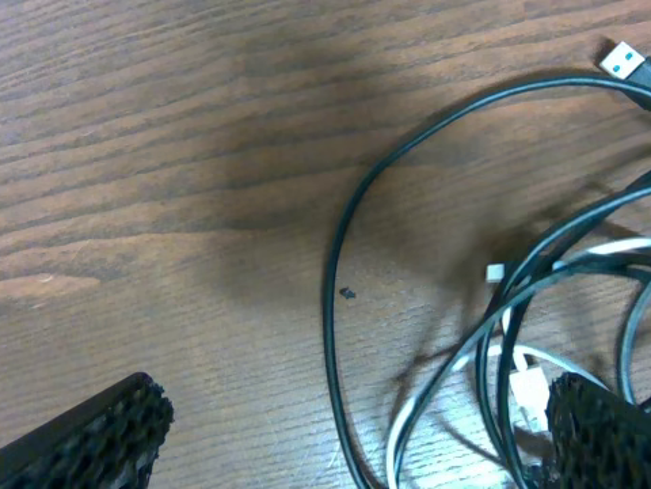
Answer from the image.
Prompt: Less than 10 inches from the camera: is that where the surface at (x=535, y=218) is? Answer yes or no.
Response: yes

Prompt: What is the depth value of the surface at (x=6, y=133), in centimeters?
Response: 22 centimeters

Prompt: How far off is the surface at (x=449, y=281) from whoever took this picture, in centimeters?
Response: 18 centimeters

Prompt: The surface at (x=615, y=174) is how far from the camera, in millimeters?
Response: 177 millimeters

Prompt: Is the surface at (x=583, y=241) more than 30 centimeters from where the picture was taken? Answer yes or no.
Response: no

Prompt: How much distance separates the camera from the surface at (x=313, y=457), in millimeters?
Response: 187 millimeters

